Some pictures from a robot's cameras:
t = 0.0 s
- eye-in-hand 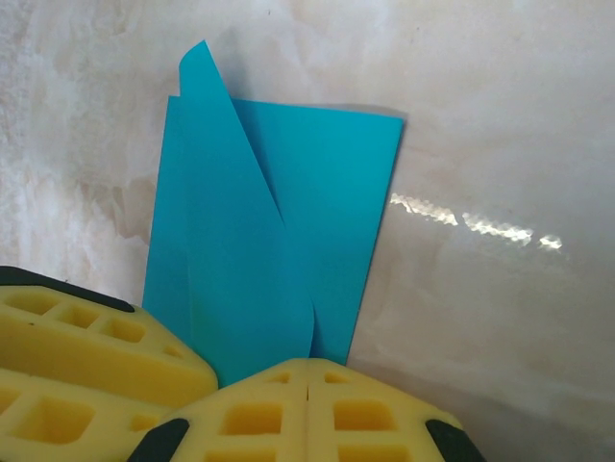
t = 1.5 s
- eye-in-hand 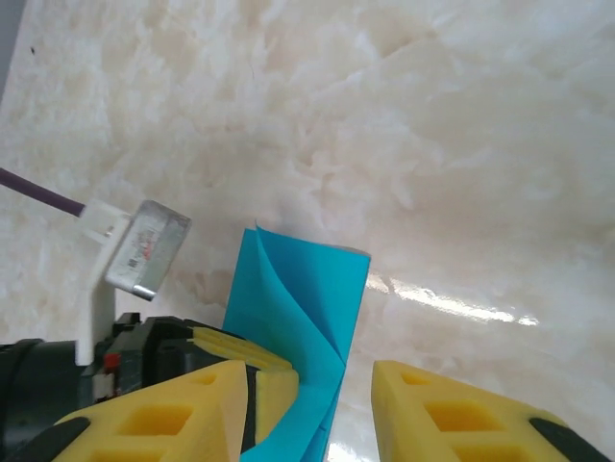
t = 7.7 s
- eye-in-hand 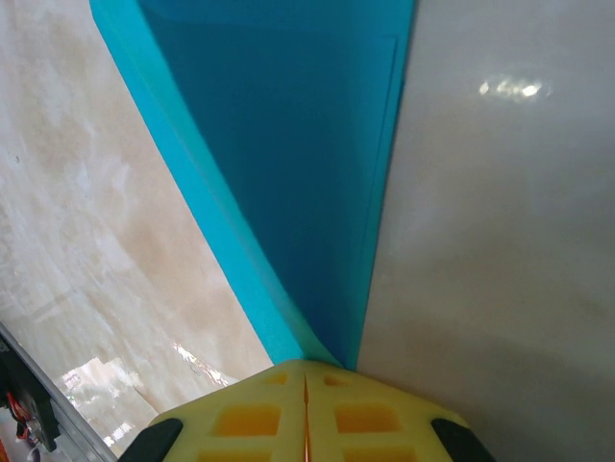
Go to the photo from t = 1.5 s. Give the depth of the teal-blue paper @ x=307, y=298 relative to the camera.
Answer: 22.4 cm
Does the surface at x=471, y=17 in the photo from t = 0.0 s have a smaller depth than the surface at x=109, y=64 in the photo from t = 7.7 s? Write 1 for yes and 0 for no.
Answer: 1
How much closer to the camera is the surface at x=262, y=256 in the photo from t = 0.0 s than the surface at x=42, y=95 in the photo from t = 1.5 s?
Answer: 36.4 cm
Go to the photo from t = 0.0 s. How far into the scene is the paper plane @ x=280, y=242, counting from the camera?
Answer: 9.6 cm
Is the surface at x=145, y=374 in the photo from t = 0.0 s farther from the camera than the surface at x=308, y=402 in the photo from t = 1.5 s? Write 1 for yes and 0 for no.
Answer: 0
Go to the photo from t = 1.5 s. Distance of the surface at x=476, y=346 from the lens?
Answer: 17.5 cm
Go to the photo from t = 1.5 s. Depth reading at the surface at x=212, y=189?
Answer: 27.9 cm
